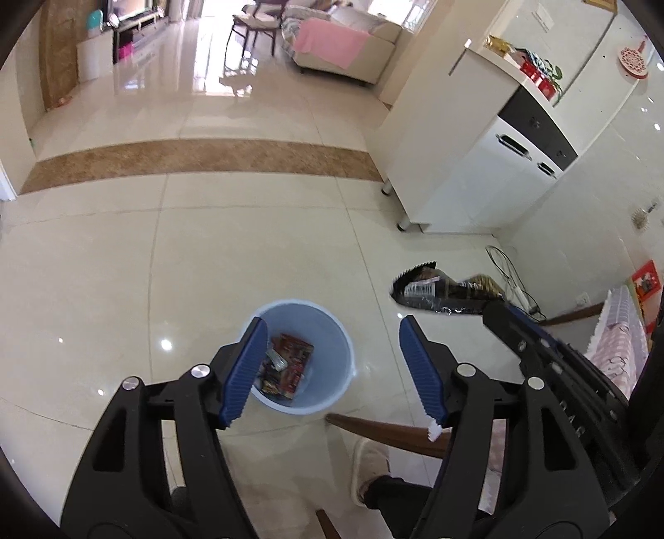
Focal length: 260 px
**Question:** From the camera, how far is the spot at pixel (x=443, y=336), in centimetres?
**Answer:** 95.6 centimetres

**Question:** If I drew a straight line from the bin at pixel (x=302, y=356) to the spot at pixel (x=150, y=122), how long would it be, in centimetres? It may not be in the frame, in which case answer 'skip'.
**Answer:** 142.5 centimetres

